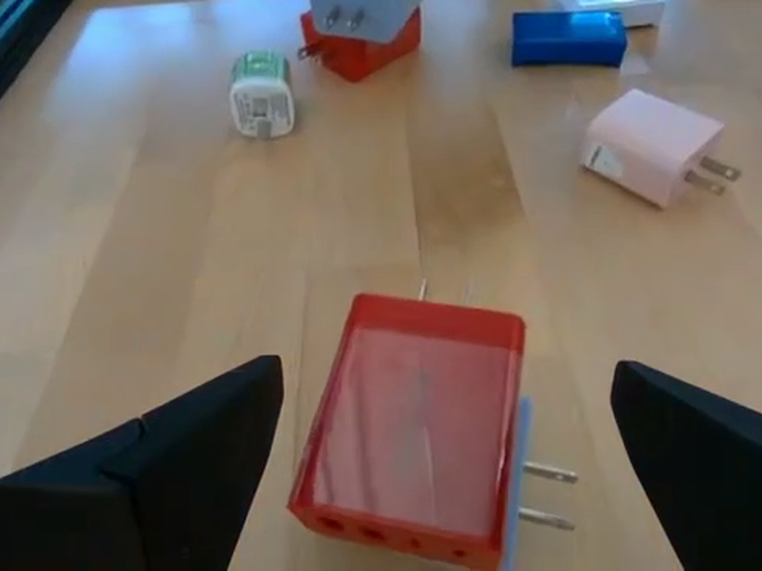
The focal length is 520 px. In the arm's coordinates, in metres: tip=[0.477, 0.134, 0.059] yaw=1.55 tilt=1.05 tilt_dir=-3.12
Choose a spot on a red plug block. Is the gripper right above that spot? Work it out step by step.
Red plug block: at (400, 486)
Going straight down, the gripper lands at: (444, 398)
Error right in the picture: about -0.010 m
Error up in the picture: about -0.019 m
Picture right, in the arm's axes = (cos(yaw), sin(yaw)) = (cos(1.55), sin(1.55)) = (0.021, 1.000)
Picture up, in the arm's axes = (-sin(yaw), cos(yaw)) = (-1.000, 0.021)
Move = error right * picture right + error up * picture up = -0.010 * (0.021, 1.000) + (-0.019) * (-1.000, 0.021) = (0.019, -0.010) m
Target = tip + move = (0.477, 0.134) + (0.019, -0.010) = (0.496, 0.124) m
Distance to move = sqrt(0.019^2 + (-0.010)^2) = 0.021 m
Lined up (within 0.02 m)? 0.021 >= 0.02, so no
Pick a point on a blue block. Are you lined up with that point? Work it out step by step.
Blue block: at (577, 38)
Going straight down, the gripper lands at: (444, 398)
Error right in the picture: about 0.086 m
Error up in the picture: about 0.234 m
Picture right, in the arm's axes = (cos(yaw), sin(yaw)) = (cos(1.55), sin(1.55)) = (0.021, 1.000)
Picture up, in the arm's axes = (-sin(yaw), cos(yaw)) = (-1.000, 0.021)
Move = error right * picture right + error up * picture up = 0.086 * (0.021, 1.000) + 0.234 * (-1.000, 0.021) = (-0.232, 0.091) m
Target = tip + move = (0.477, 0.134) + (-0.232, 0.091) = (0.245, 0.225) m
Distance to move = sqrt((-0.232)^2 + 0.091^2) = 0.249 m
Lined up (within 0.02 m)? 0.249 >= 0.02, so no
